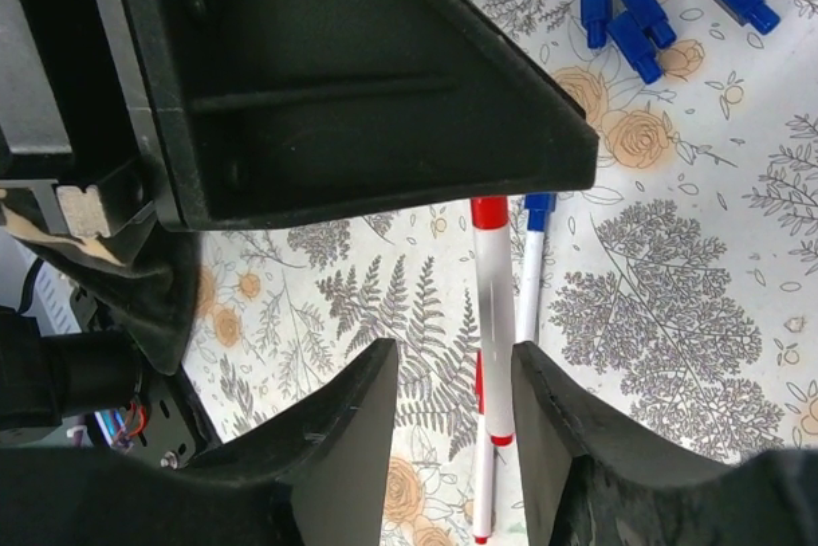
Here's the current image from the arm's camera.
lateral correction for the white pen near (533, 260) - right 39 mm
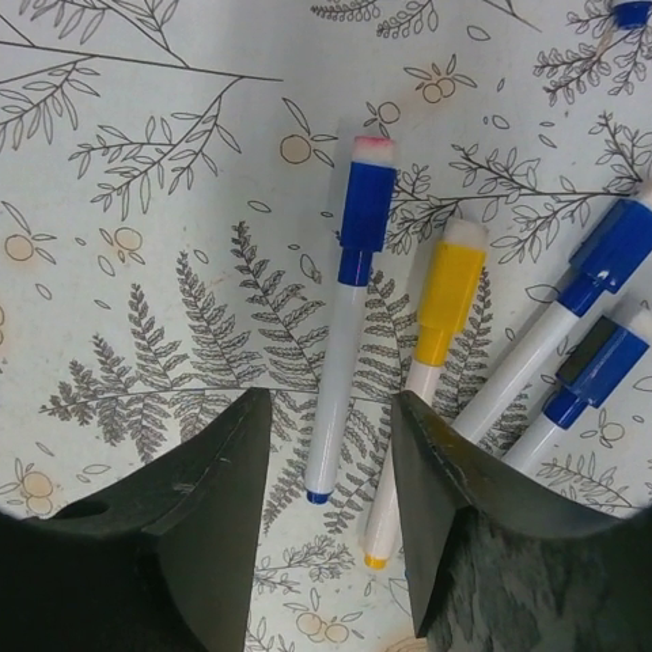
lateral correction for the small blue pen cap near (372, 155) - right 11 mm
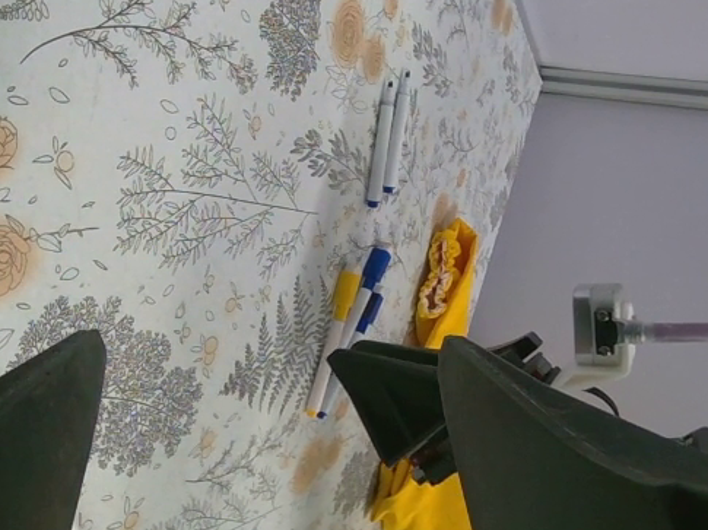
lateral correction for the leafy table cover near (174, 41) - left 43 mm
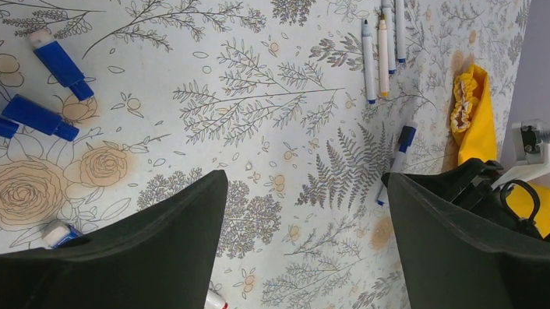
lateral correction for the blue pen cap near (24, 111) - left 148 mm
